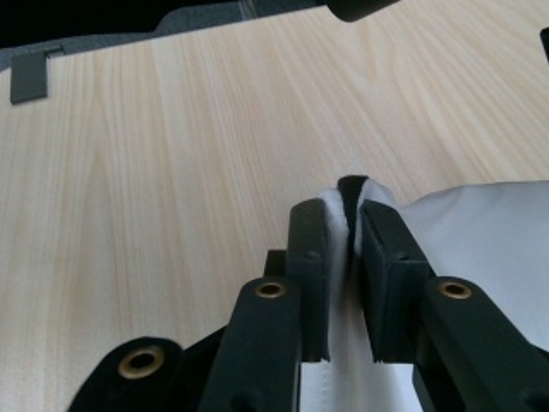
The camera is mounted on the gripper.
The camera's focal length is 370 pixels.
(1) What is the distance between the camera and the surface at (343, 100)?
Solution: 22.5 cm
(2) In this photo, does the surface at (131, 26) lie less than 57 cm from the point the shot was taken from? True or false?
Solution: false
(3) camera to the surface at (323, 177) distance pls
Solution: 19.8 cm
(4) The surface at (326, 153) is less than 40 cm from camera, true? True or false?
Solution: true
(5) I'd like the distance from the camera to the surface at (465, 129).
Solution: 20.7 cm
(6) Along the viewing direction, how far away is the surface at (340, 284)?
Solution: 9.6 cm
